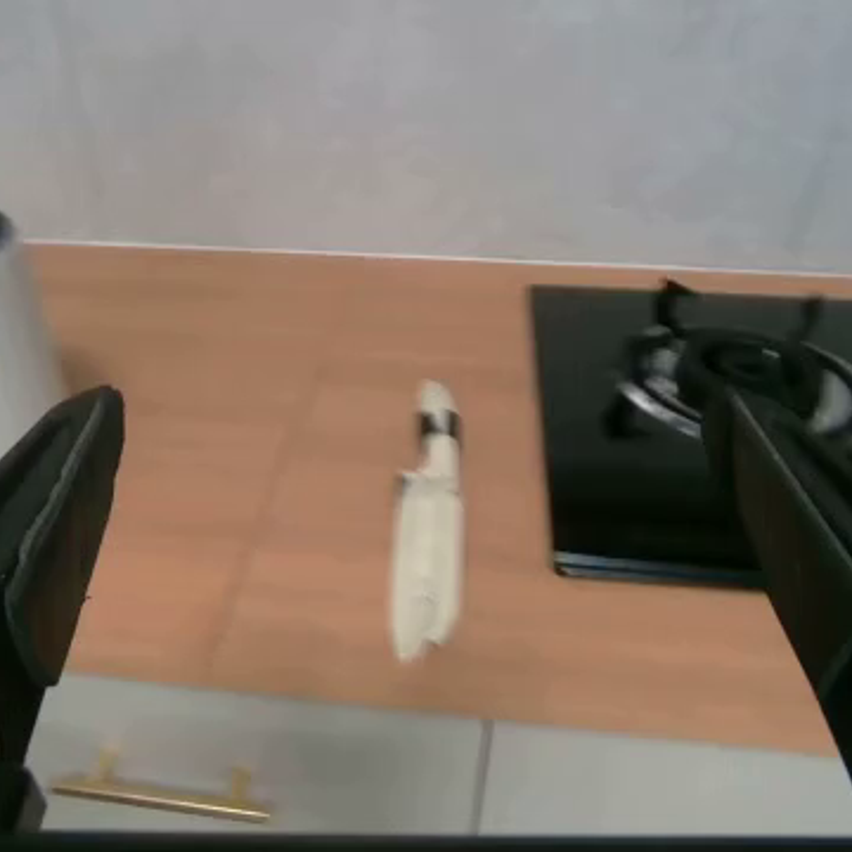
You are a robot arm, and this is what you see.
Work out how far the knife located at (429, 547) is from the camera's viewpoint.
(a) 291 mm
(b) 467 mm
(b) 467 mm
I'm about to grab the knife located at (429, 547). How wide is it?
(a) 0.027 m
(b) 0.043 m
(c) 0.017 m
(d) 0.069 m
(b) 0.043 m
